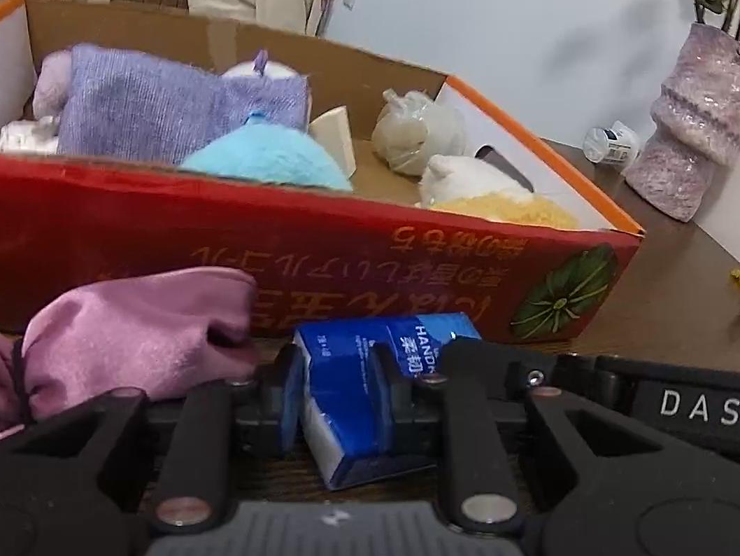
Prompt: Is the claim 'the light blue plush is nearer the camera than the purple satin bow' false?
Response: Yes.

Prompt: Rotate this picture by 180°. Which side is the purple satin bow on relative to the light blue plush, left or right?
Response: Right.

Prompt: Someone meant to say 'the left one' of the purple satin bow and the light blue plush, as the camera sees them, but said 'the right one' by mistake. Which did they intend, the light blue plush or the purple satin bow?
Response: The purple satin bow.

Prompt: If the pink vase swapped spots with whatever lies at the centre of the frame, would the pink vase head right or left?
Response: Left.

